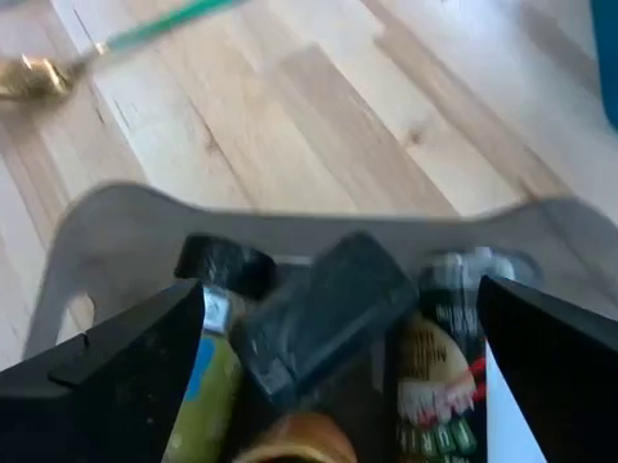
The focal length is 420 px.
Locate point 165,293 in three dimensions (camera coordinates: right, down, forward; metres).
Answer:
(-0.033, 0.014, 0.096)

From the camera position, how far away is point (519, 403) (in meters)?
0.09

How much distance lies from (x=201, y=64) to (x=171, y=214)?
0.10m

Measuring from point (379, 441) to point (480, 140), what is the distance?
169mm

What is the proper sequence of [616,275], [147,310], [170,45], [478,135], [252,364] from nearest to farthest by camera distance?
[147,310] < [252,364] < [616,275] < [478,135] < [170,45]

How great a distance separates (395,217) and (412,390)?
102 mm

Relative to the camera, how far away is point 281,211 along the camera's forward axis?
0.770ft

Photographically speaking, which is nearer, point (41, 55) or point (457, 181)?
point (457, 181)

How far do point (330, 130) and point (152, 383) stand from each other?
0.641ft

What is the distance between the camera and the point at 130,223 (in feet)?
0.78

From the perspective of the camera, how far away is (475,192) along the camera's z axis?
0.755ft

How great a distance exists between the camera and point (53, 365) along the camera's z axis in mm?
63

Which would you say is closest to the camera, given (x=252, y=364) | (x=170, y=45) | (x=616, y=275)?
(x=252, y=364)

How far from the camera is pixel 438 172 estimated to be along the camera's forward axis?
23.5cm

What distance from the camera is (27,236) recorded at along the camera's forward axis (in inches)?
9.51

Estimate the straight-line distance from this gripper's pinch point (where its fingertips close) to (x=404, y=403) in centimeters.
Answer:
6.5

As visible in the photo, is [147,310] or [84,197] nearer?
[147,310]

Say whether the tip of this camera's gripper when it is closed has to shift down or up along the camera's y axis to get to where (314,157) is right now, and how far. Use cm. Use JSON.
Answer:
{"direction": "up", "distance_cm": 6.1}

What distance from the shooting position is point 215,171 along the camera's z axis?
0.805ft

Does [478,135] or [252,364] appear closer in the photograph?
[252,364]

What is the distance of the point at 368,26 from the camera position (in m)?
0.27

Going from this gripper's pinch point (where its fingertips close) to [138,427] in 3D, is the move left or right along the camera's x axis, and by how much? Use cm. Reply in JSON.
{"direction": "left", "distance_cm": 4.2}

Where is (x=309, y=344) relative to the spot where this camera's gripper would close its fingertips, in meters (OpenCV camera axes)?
(-0.011, 0.018, 0.024)

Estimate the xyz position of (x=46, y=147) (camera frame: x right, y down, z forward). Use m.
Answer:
(-0.162, -0.052, 0.259)

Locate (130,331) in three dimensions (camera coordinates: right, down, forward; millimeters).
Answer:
(-32, 18, 76)

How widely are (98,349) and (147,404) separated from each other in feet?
0.05

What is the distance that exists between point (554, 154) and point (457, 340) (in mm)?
144
